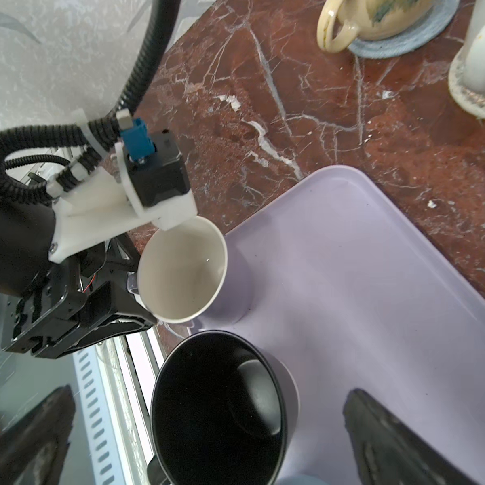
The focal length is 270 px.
Q: How far apart are the fingertips and the tray at x=367, y=314, in inches? Answer in a sentence.
A: The distance separating the tray at x=367, y=314 from the fingertips is 7.6 inches.
Q: Please report the left/right offset of the black cup from the gripper. [inches] Answer in a sentence.
A: The arm's lateral step to align the jaws with the black cup is 0.8 inches right.
Q: Operator check: the grey-blue coaster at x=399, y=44 left or right of TCP? Answer in a sentence.
A: Aligning the TCP with the grey-blue coaster requires a shift to the right.
Q: After going 1.8 inches forward, am I still short of the black cup? (yes/no)
A: Yes.
